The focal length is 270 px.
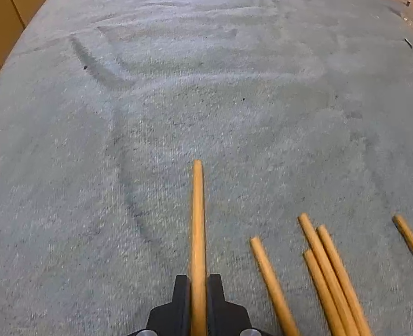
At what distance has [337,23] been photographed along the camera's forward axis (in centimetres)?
26.5

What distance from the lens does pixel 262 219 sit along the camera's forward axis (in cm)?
13.9

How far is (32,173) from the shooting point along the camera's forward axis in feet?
0.488

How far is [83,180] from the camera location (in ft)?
0.481

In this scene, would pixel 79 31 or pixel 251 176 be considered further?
pixel 79 31

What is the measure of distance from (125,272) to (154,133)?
3.31 inches

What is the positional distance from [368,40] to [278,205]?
257 millimetres

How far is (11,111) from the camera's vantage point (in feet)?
0.584

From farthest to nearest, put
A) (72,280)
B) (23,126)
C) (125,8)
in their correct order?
(125,8), (23,126), (72,280)

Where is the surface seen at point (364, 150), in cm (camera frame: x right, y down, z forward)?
(11.1, -1.6, 16.7)

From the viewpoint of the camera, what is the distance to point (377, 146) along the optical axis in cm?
17.0

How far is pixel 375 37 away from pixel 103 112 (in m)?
0.323

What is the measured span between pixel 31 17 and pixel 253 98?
1544mm

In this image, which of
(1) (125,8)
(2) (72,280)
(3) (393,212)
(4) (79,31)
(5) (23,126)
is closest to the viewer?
(2) (72,280)

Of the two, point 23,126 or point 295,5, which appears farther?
point 295,5

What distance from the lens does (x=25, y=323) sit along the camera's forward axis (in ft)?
0.335

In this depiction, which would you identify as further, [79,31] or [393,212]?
[79,31]

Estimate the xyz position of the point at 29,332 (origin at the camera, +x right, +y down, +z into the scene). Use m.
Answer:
(-0.094, 0.082, 0.100)

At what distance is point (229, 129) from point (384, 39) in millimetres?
279

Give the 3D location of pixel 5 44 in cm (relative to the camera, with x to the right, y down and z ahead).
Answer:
(-95.4, -66.0, 95.4)

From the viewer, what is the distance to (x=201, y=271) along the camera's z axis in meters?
0.115

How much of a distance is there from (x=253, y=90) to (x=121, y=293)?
15.5cm

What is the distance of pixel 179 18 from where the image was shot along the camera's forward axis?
0.241m
